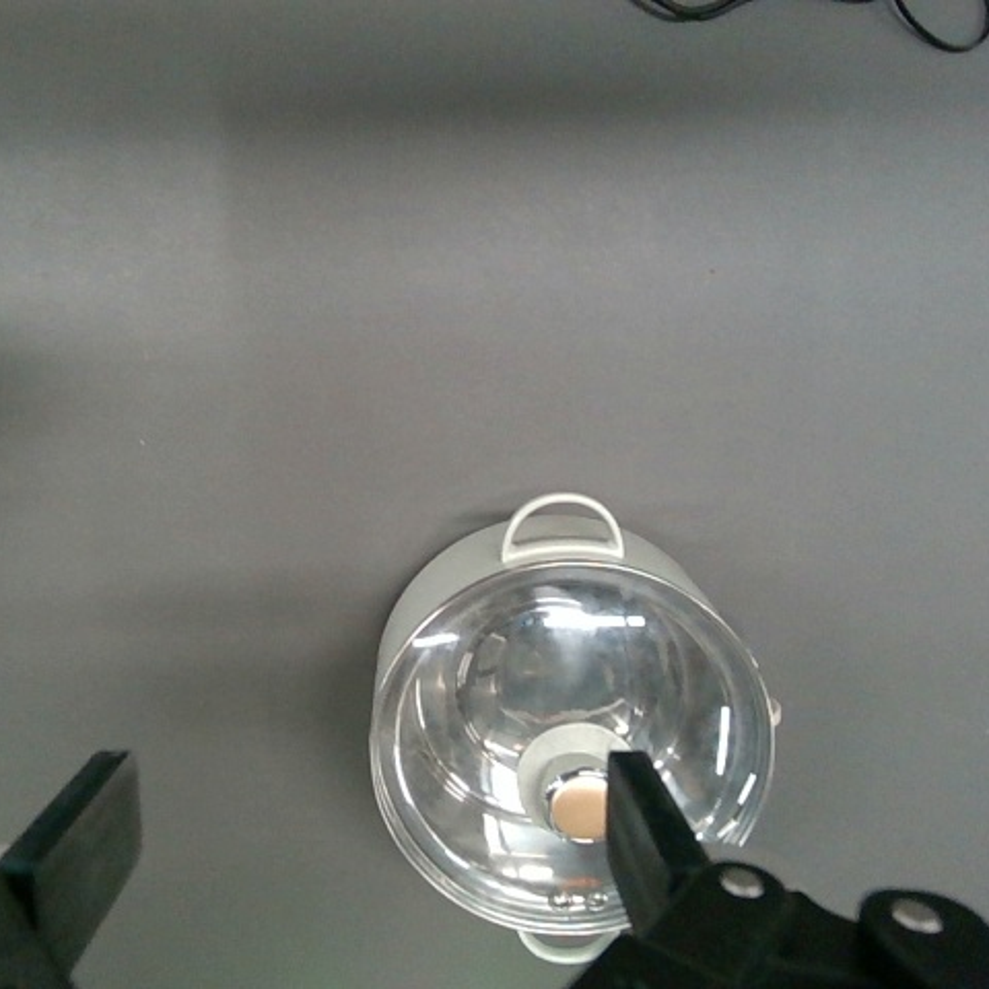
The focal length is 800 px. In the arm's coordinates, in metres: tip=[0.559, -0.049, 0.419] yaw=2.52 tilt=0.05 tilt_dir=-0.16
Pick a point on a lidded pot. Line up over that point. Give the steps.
Lidded pot: pixel (569, 753)
Going straight down, the gripper lands at: (414, 499)
Gap right in the image ≈ 0.087 m
Gap up in the image ≈ -0.116 m
Image right, in the arm's axes = (cos(yaw), sin(yaw)) = (cos(2.52), sin(2.52)) = (-0.813, 0.582)
Image up, in the arm's axes = (-sin(yaw), cos(yaw)) = (-0.582, -0.813)
Move = gap right * image right + gap up * image up = 0.087 * (-0.813, 0.582) + (-0.116) * (-0.582, -0.813) = (-0.003, 0.145) m
Goal = tip + move = (0.559, -0.049) + (-0.003, 0.145) = (0.556, 0.096) m
Length of the move = sqrt((-0.003)^2 + 0.145^2) = 0.145 m
Already lined up (within 0.02 m)? 0.145 >= 0.02, so no
